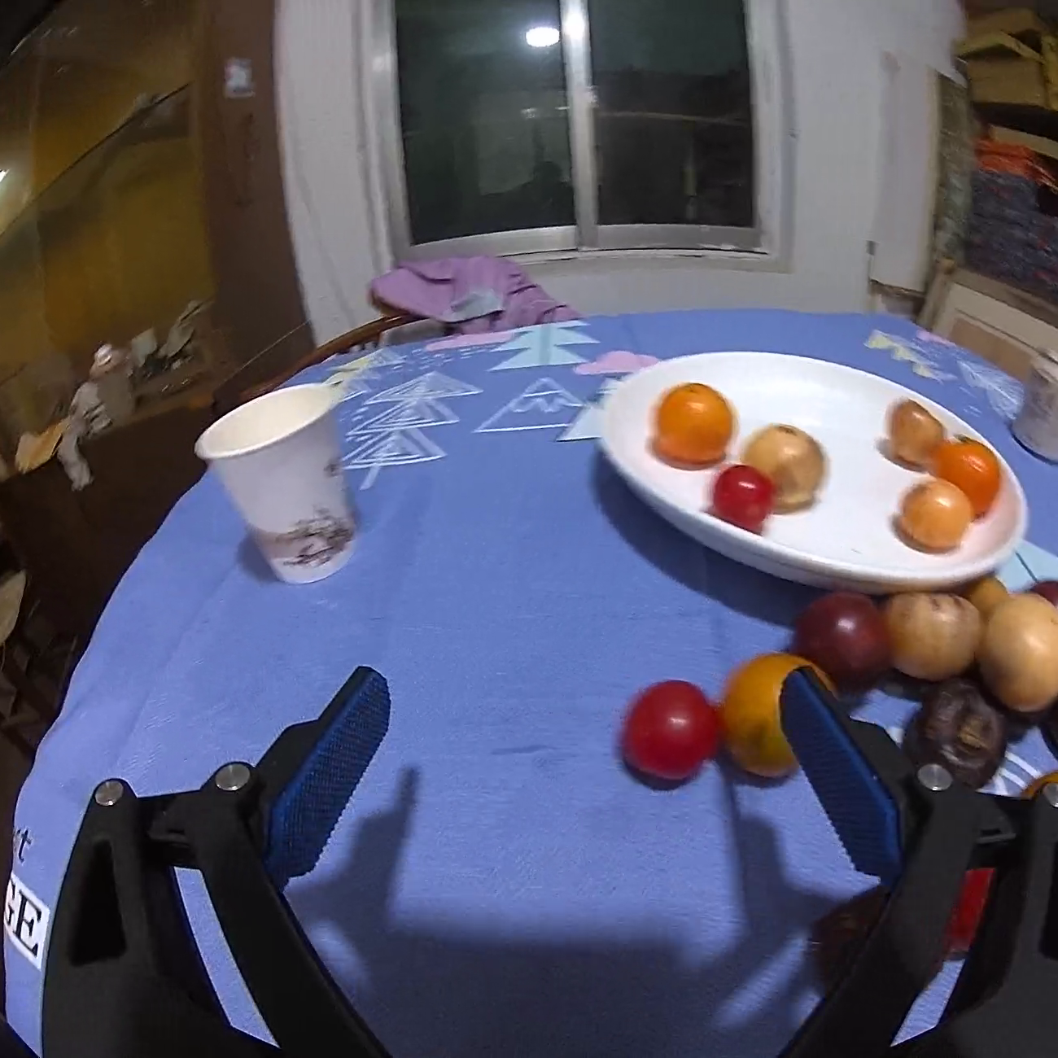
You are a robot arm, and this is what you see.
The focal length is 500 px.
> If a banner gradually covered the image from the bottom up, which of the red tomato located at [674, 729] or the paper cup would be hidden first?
the red tomato
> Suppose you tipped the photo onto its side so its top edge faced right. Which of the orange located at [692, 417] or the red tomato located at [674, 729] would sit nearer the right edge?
the orange
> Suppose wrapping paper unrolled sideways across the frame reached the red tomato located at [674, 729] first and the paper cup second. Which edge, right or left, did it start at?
right
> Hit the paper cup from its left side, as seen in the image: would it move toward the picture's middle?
yes
